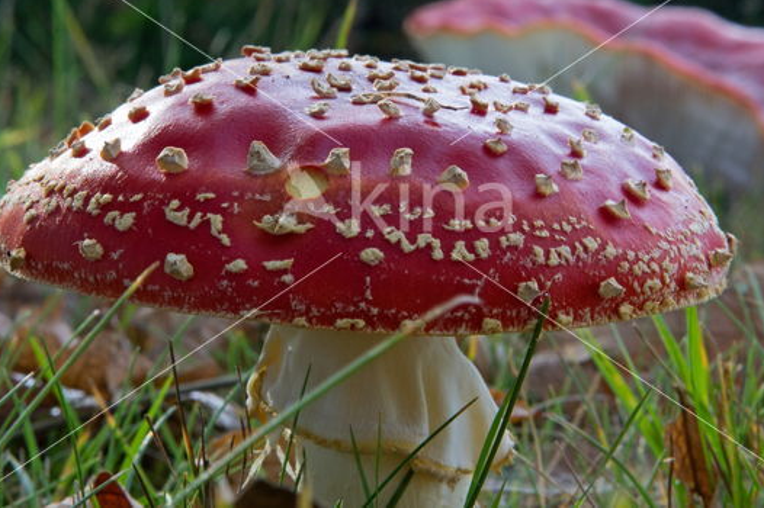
From where the picture was taken, the dry fallen leaf near <690, 456> is about 30.1 cm away.
In camera coordinates, the fly agaric mushroom near <372, 227> has a depth of 24.9 cm.
The camera sees the spot at <314, 171> at a depth of 25.5 cm.
